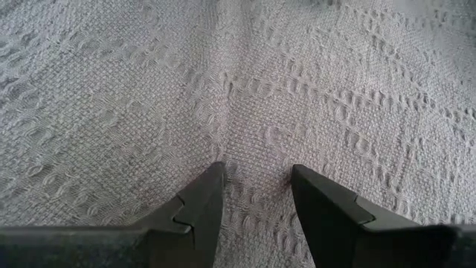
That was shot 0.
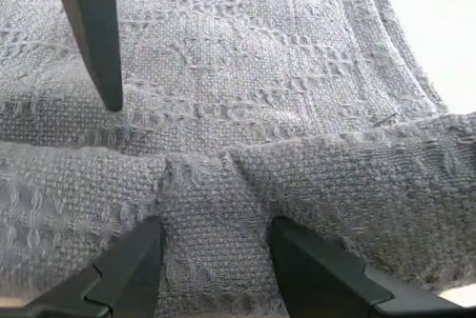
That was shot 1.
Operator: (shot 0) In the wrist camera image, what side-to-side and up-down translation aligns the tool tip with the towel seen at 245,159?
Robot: About 0.7 centimetres to the left and 0.6 centimetres up.
